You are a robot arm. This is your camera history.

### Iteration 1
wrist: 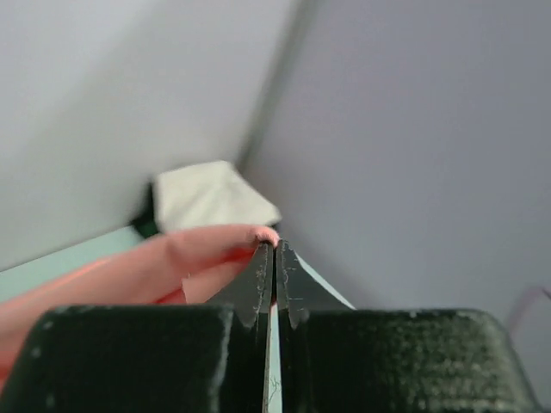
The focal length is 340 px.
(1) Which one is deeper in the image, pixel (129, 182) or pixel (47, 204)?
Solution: pixel (129, 182)
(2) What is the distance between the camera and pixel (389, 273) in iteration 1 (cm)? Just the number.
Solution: 82.2
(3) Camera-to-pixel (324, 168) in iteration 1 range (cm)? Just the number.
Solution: 84.2

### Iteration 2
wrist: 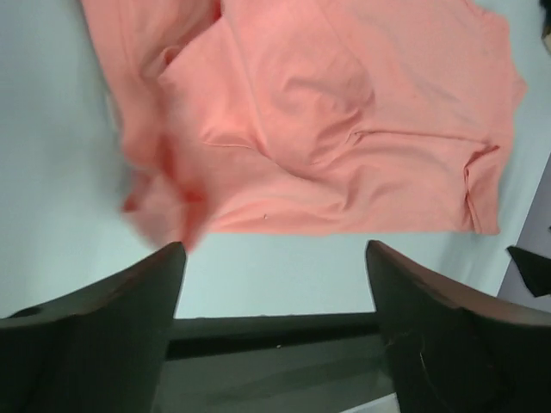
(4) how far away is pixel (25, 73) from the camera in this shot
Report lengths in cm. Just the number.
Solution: 18.8
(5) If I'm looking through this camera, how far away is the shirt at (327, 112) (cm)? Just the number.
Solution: 31.5
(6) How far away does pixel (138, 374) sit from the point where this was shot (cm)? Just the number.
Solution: 9.9

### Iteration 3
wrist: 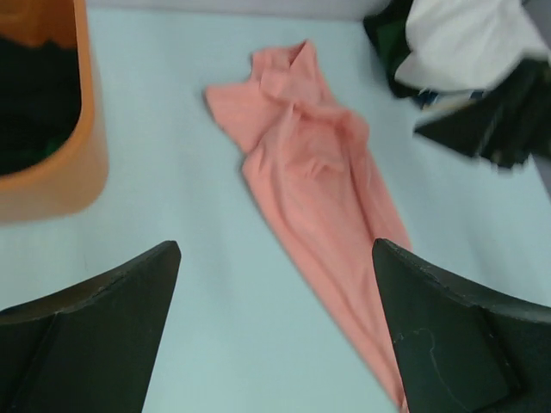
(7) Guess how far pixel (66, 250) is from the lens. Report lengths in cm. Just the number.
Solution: 39.9
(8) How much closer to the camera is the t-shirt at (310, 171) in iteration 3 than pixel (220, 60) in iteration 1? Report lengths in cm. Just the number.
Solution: 16.4
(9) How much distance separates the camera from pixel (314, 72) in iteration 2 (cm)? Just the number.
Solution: 29.6
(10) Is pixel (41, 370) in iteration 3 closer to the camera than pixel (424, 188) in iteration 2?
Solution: Yes
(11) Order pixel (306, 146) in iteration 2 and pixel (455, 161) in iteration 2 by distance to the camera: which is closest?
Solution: pixel (306, 146) in iteration 2
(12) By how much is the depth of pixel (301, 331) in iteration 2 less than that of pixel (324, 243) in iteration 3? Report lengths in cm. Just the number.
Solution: 10.1
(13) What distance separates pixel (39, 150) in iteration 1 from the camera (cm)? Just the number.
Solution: 51.4
